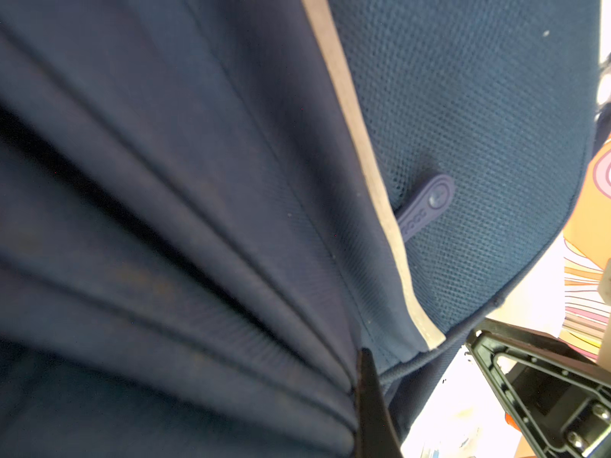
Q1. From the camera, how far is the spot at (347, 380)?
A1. Around 7.2 cm.

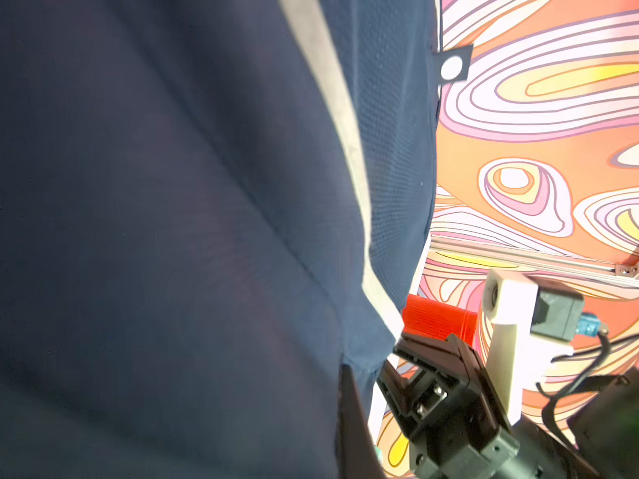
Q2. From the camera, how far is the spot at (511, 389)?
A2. Around 18.3 cm.

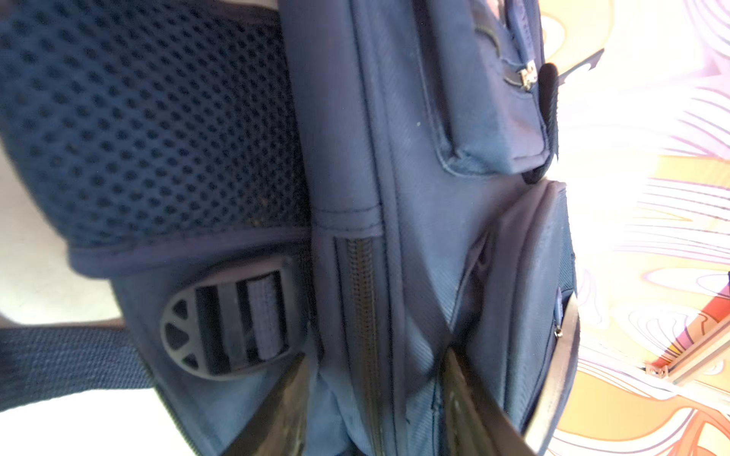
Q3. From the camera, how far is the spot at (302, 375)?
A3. Around 8.6 cm.

